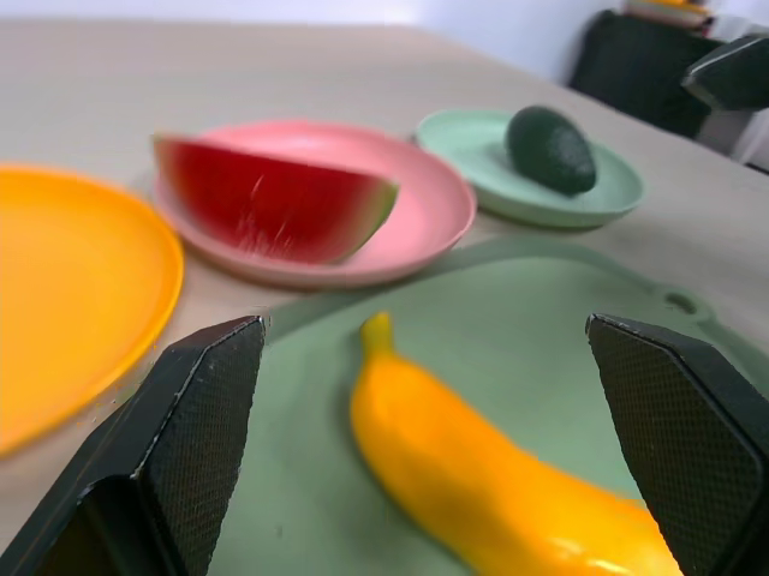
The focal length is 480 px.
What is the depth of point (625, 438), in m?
0.088
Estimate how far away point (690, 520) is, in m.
0.069
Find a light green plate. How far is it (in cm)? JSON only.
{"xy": [465, 137], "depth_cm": 44.3}
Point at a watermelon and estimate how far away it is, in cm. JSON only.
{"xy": [276, 207], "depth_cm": 24.5}
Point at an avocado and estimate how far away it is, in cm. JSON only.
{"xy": [548, 150], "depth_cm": 38.2}
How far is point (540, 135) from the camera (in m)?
0.384
